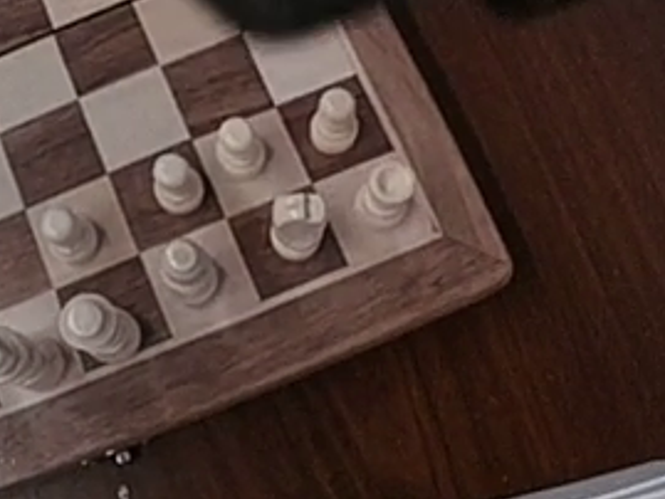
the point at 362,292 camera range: 11 inches.
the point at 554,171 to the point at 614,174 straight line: 1 inch.
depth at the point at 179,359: 10 inches.
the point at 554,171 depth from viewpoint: 12 inches.
